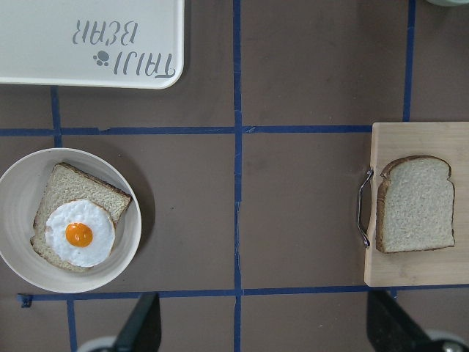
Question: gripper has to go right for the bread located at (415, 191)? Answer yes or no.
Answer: Yes

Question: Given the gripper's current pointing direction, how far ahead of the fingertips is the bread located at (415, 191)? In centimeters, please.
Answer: 30.7

